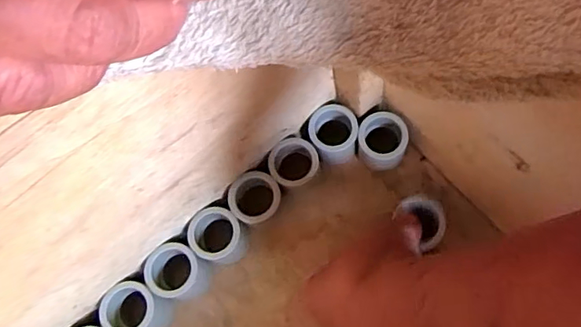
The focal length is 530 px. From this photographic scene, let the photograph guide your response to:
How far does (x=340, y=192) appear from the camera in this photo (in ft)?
1.189

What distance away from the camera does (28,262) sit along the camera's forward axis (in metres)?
0.234

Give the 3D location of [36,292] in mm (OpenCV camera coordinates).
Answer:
(-117, 59, 262)

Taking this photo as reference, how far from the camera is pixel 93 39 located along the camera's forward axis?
116 mm

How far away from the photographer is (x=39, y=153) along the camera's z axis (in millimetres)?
183

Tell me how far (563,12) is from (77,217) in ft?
0.652

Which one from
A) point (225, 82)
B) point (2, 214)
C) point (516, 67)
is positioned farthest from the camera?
point (225, 82)

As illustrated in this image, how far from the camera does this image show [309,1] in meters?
0.168

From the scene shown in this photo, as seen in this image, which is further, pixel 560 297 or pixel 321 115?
pixel 321 115

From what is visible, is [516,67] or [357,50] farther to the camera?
[357,50]

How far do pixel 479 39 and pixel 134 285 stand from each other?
0.832ft

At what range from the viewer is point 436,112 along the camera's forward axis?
0.956ft

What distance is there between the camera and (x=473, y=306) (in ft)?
0.442

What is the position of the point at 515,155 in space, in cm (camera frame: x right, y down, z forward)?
(11.0, -0.4, 25.3)

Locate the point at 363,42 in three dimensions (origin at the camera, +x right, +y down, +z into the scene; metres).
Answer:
(0.024, -0.040, 0.171)

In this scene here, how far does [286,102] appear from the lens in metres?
0.297

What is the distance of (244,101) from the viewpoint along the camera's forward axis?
10.29 inches

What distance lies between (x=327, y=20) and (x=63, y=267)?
0.176m

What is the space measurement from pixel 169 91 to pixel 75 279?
0.423 ft

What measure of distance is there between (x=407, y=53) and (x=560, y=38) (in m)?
0.047

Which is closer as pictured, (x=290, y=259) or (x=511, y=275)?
(x=511, y=275)

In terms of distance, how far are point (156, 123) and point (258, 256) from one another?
16.1 cm

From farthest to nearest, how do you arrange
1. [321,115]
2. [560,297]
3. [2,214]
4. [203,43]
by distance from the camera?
[321,115], [2,214], [203,43], [560,297]
